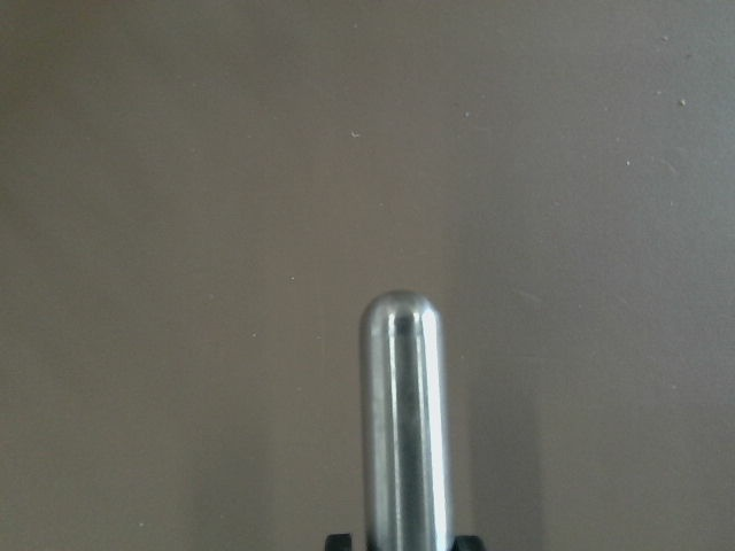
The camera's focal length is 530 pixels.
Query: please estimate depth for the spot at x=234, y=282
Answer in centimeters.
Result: 22.4 centimeters
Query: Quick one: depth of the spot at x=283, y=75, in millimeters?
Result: 231 millimeters
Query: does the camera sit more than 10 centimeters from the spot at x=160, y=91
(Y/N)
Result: Y
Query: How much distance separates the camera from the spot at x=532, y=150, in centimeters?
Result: 24.1 centimeters
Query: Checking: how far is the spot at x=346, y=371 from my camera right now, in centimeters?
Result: 22.7 centimeters
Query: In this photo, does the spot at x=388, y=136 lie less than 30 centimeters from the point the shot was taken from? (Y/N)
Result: Y
